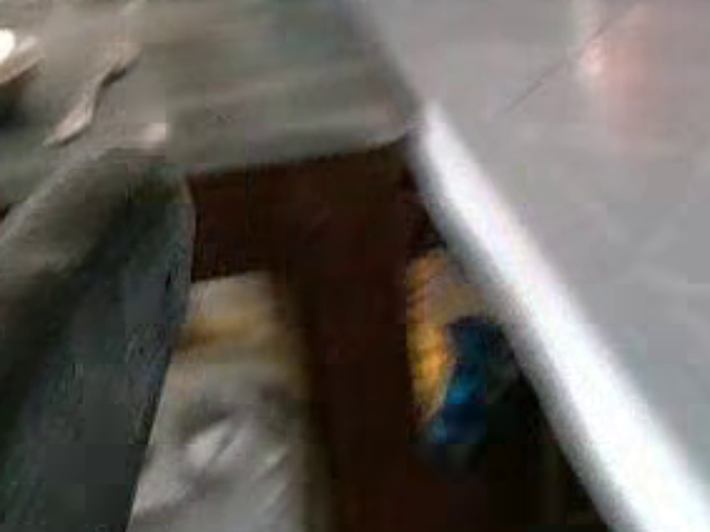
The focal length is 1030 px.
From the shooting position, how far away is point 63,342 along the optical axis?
73 millimetres

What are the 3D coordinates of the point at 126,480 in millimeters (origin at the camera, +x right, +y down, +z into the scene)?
(-19, 18, 88)

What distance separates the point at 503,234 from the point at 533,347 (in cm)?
5.8

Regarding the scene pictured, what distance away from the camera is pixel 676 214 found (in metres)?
0.383

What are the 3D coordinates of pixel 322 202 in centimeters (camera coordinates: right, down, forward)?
(-1.7, -3.7, 57.8)

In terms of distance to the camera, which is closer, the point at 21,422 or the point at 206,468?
the point at 21,422

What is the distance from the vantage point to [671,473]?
0.257 m

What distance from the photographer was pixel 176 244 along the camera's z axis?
0.097m

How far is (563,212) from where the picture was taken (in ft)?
1.313

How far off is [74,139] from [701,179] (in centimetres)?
34.0

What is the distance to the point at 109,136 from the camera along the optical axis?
0.564 m

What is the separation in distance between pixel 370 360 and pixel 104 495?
563 millimetres

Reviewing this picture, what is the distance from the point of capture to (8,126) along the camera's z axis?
59.6 cm

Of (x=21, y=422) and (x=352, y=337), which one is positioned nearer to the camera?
(x=21, y=422)

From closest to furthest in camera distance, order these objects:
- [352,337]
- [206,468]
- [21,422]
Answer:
[21,422] → [352,337] → [206,468]

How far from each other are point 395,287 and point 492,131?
15.3 centimetres

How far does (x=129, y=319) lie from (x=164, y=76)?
1.947 feet

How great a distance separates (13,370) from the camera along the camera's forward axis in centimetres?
6.8

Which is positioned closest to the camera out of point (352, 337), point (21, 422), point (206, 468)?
point (21, 422)

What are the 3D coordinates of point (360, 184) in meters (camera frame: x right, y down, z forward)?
(0.004, -0.047, 0.572)

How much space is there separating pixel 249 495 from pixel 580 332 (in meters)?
0.707

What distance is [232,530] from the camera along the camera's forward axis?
95.3 cm
